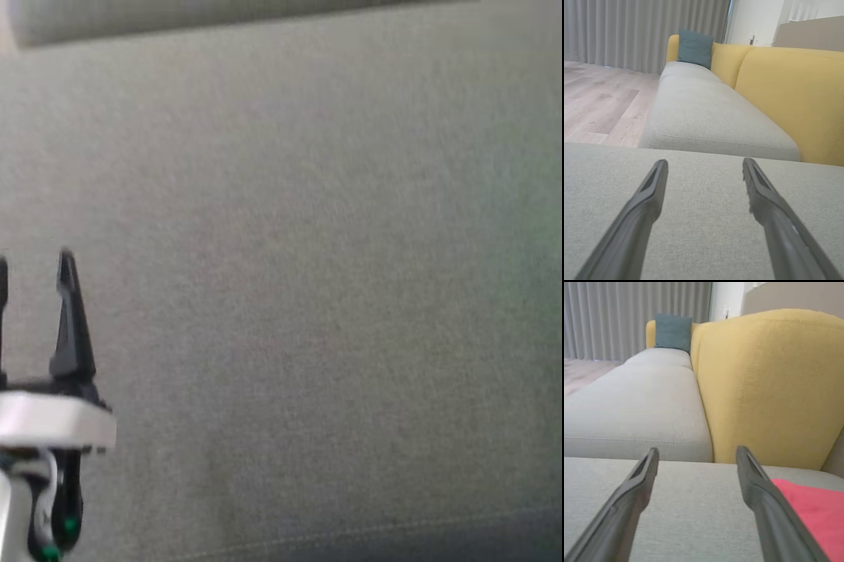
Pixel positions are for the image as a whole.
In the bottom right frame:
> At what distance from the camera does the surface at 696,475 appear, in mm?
Its depth is about 354 millimeters.
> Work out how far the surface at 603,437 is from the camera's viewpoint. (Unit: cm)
Roughly 51.2 centimeters.
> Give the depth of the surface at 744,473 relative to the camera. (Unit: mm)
About 89 millimeters.
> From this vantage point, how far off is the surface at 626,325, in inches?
Looks like 127.5 inches.
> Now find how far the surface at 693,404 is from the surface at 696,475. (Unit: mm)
My estimate is 459 millimeters.
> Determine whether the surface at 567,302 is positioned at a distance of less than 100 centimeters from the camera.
Nope.
